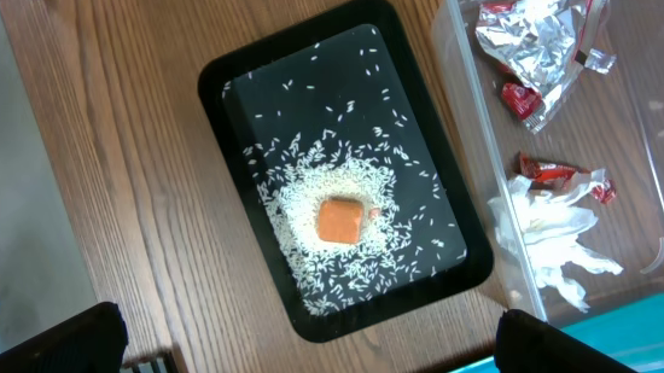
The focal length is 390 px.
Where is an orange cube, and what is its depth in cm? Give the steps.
Pixel: (341, 214)
Opposite edges: (337, 241), (342, 200)
Span in the image = √((342 − 337)² + (241 − 200)²) = 41 px
True span ≈ 3.7 cm
Depth = focal length × true span / span in the image = 390 × 3.7 / 41 = 35.2 cm
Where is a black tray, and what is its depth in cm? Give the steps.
Pixel: (367, 10)
Opposite edges: (287, 29), (401, 312)
Span in the image = √((401 − 287)² + (312 − 29)²) = 305 px
True span ≈ 29.0 cm
Depth = focal length × true span / span in the image = 390 × 29.0 / 305 = 37.1 cm
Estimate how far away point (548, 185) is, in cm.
34.7
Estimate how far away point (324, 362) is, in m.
0.389
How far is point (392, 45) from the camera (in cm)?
36.8
